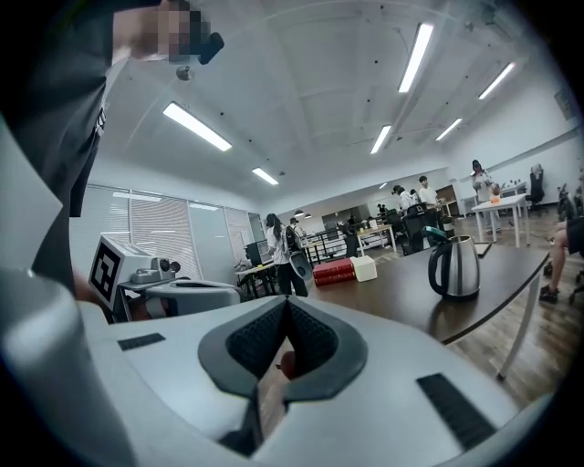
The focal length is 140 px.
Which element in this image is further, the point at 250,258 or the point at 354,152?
the point at 354,152

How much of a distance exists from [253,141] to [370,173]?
150.01 inches

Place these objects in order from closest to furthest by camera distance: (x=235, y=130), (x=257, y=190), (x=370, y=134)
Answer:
(x=235, y=130)
(x=370, y=134)
(x=257, y=190)

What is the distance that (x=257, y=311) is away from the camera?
8.2cm

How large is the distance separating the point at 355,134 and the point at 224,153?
378.7cm

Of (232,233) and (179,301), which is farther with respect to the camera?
(232,233)

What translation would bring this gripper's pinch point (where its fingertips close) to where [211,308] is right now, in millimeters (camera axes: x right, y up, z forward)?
(-75, -31, 15)

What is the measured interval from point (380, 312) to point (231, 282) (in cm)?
320.0

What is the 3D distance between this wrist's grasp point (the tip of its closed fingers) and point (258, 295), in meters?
3.166

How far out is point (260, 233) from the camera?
16.129 ft

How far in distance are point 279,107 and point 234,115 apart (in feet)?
3.060

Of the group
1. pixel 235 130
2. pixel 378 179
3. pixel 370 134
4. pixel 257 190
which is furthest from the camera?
pixel 257 190

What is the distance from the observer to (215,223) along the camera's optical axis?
3.091 meters

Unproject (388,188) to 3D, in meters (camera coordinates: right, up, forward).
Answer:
(3.734, 1.551, 4.435)

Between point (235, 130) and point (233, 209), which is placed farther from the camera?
point (233, 209)

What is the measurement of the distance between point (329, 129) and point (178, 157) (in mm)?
3842

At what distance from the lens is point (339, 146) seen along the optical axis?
395.5 centimetres

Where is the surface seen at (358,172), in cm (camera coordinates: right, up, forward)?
(233.6, 192.5, 420.5)

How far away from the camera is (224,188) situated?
370.4 centimetres

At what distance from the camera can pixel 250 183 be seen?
4864 mm

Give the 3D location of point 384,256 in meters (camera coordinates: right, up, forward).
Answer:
(2.462, -0.711, 3.112)

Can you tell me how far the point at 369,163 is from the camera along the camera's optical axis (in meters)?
4.089

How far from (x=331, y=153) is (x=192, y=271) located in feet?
17.188

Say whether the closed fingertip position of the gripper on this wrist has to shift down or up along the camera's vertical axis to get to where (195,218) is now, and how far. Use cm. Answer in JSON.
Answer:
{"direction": "up", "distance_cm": 28.3}

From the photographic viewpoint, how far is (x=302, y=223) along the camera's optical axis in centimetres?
537.9

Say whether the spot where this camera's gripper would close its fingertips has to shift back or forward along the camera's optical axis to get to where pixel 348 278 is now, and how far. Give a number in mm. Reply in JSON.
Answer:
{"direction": "forward", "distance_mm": 727}

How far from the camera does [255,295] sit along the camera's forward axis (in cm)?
282.2
